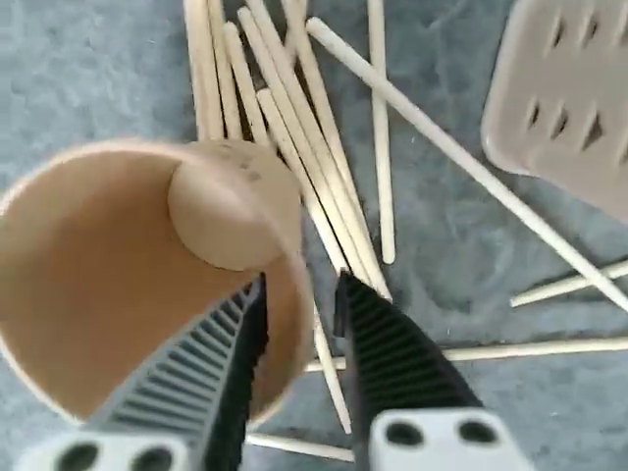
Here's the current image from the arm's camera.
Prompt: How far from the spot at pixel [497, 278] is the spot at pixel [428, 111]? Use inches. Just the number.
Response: 3.1

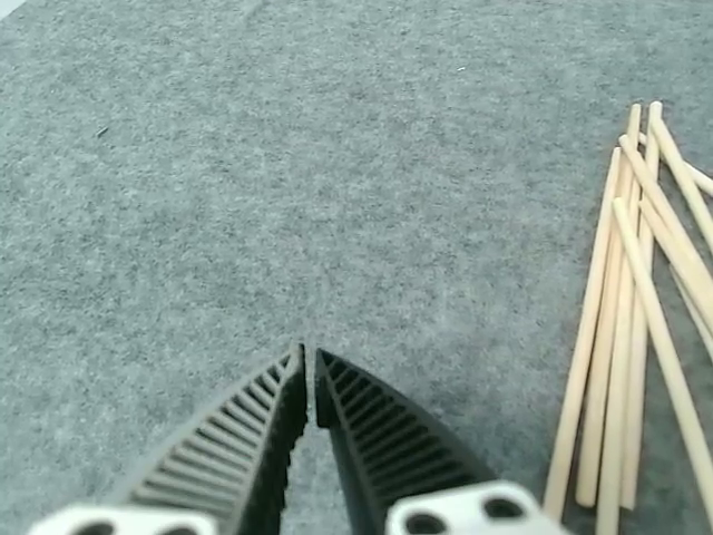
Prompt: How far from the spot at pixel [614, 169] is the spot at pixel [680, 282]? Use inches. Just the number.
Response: 2.0

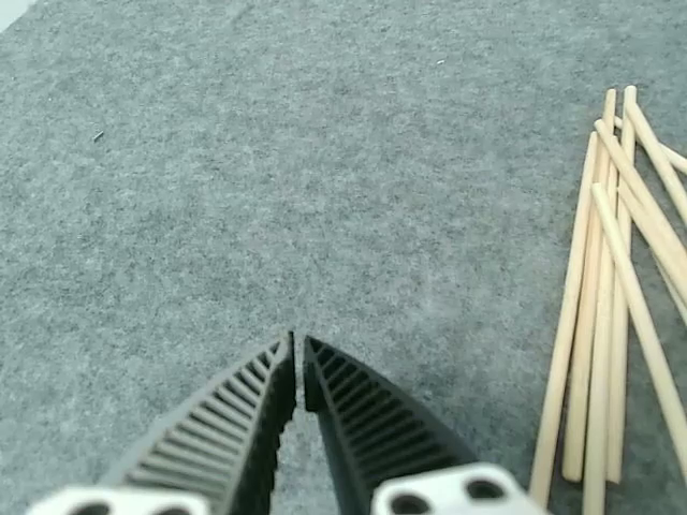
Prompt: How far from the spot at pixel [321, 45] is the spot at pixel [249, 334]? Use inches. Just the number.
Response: 6.4

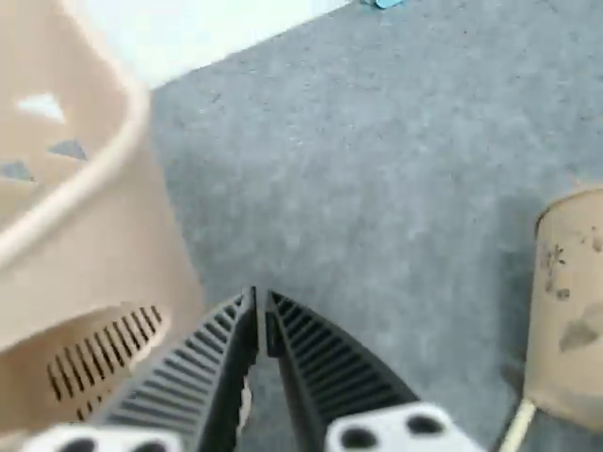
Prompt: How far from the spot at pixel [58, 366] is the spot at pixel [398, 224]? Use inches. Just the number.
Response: 7.3

